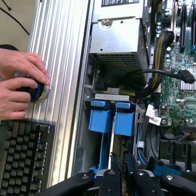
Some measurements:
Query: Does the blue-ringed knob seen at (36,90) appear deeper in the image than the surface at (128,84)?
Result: yes
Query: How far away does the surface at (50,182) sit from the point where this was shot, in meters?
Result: 0.388 m
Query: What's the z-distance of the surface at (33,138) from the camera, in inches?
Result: 15.0 in
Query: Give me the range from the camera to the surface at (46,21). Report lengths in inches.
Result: 18.8 in
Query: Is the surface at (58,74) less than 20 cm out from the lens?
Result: no
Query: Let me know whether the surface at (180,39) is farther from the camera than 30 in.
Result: no
